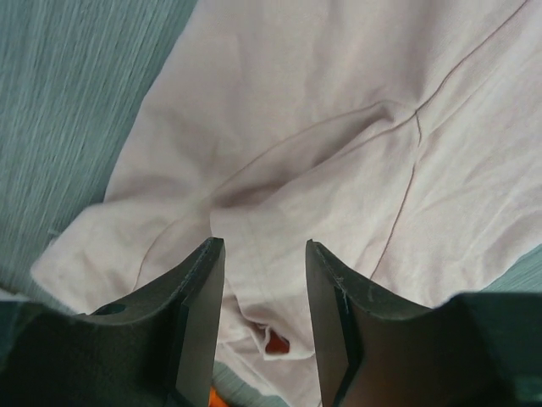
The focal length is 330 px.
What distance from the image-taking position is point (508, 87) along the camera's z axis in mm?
152

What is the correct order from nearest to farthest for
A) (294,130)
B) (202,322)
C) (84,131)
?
1. (202,322)
2. (294,130)
3. (84,131)

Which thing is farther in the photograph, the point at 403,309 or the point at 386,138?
the point at 386,138

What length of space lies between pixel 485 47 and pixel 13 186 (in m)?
0.280

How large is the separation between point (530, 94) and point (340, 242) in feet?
0.370

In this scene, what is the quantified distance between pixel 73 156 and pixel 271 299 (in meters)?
0.153

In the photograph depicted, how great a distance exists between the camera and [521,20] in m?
0.134

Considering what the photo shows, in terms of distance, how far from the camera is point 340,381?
0.079 m

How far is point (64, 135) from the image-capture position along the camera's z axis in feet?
0.649

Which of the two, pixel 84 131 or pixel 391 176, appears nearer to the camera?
pixel 391 176

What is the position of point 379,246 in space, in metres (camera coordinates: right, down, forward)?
(0.065, 0.025, 0.200)

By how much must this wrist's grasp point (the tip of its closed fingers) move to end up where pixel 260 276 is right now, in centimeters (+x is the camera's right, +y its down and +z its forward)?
(-0.4, 2.5, 5.0)

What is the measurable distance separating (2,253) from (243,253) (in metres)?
0.205

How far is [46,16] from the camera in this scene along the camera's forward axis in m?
0.165

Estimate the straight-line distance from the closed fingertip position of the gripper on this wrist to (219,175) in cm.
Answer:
5.5

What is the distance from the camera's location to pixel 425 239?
195mm

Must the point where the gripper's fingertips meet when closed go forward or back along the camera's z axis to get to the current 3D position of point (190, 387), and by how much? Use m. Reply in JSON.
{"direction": "back", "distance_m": 0.065}

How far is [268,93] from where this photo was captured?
0.164m

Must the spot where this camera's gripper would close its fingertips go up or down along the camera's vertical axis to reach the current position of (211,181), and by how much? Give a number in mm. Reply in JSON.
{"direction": "up", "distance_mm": 32}

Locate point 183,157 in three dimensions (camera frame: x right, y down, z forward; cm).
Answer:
(-4.9, -2.7, 18.4)

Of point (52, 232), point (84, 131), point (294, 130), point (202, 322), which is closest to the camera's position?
point (202, 322)

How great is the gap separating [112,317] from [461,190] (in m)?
0.180

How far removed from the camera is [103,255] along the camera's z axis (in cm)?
20.0

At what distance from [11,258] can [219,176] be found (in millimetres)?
198

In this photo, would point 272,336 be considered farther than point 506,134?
Yes

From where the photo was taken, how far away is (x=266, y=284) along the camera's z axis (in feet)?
0.669

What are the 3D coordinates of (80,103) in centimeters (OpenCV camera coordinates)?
(-10.8, -5.7, 18.7)
